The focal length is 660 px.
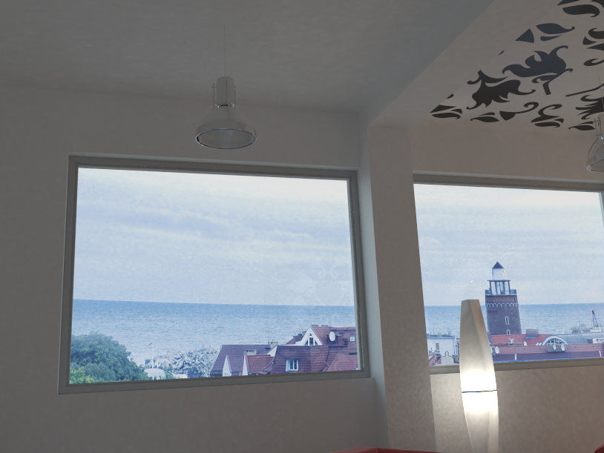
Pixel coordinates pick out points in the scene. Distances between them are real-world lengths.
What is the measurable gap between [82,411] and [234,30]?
2.85m

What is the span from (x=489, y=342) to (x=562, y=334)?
31.5 inches

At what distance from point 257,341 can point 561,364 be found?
2855 millimetres

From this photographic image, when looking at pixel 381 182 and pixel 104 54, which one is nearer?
pixel 104 54

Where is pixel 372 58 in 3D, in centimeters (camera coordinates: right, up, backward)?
(52, 125, -484)

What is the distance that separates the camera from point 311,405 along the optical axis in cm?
517

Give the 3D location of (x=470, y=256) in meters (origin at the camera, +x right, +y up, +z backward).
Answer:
(1.55, -0.27, -6.02)

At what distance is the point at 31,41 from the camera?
175 inches

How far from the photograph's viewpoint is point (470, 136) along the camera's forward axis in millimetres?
6176

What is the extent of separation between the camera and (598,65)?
5.09 m

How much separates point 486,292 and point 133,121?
3430 millimetres

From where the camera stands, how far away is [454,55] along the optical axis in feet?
14.5

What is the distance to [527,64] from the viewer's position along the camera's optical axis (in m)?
5.02

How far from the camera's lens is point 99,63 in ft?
15.7

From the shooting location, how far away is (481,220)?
6143 millimetres

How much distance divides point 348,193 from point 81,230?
224cm

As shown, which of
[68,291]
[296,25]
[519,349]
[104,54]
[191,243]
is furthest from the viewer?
[519,349]

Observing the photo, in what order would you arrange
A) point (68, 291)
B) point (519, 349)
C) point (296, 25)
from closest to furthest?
point (296, 25) < point (68, 291) < point (519, 349)

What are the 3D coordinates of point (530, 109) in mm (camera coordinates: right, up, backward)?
(2081, 1069, -5913)

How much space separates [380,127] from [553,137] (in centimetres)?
199

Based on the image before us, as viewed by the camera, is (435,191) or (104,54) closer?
(104,54)

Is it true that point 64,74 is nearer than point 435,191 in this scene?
Yes

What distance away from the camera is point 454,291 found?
5.90 meters
